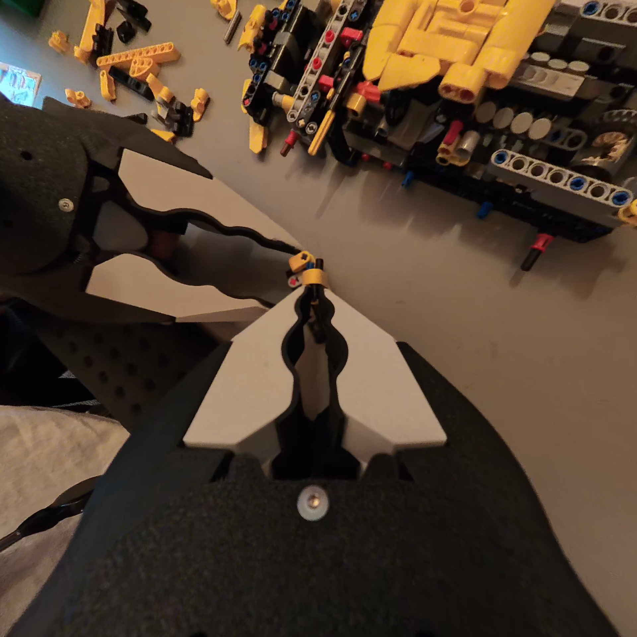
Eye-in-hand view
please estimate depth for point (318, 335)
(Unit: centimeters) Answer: Estimated at 17.8 cm.
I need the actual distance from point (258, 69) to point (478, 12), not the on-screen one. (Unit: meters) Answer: roughly 0.135 m
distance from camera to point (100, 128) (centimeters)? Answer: That's 12.5 cm.
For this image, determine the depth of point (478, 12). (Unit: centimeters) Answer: Its depth is about 10.2 cm.
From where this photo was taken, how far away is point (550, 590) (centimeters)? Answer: Close to 4.2 cm.
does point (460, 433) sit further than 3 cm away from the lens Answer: yes
